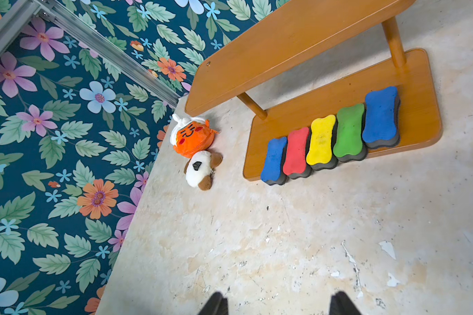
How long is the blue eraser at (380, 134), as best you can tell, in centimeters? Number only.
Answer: 6.8
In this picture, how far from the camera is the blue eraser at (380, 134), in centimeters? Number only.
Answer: 25.9
